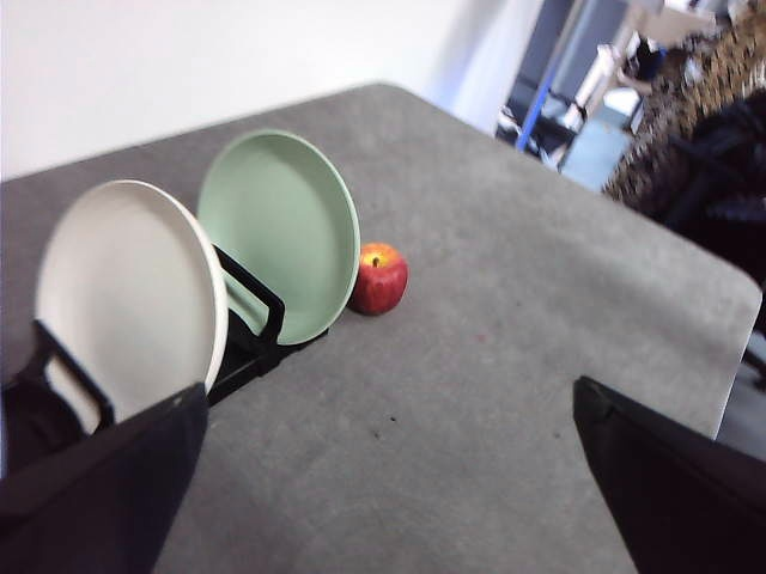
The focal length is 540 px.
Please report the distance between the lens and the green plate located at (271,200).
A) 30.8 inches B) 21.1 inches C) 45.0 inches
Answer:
B
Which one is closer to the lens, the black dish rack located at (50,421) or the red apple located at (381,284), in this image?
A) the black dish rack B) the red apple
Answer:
A
